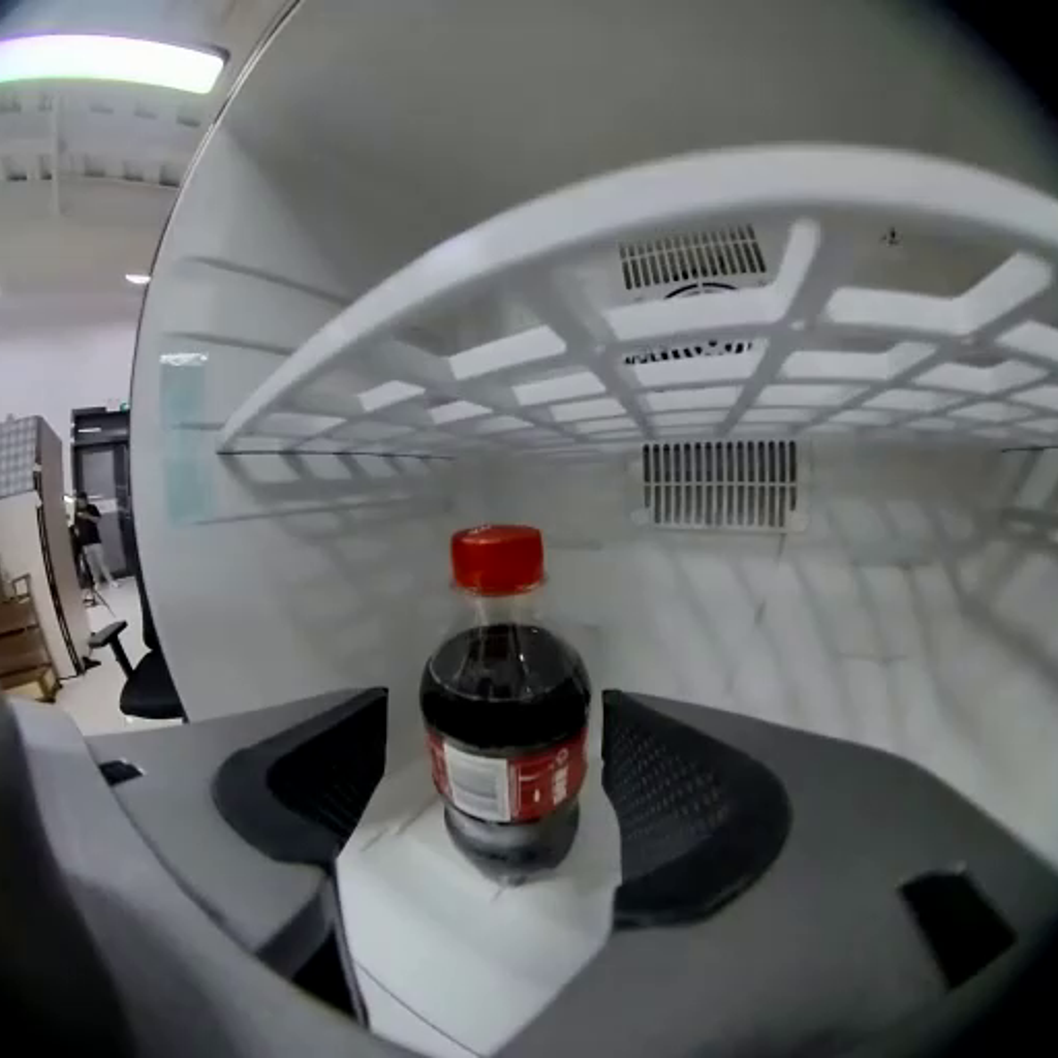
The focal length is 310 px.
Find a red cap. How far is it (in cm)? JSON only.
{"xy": [496, 561], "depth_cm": 8.9}
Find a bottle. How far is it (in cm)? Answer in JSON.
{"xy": [505, 693], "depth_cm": 8.8}
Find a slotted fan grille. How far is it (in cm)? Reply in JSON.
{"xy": [699, 482], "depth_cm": 16.5}
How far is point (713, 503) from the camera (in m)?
0.162
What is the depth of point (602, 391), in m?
0.077
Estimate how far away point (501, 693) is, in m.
0.088
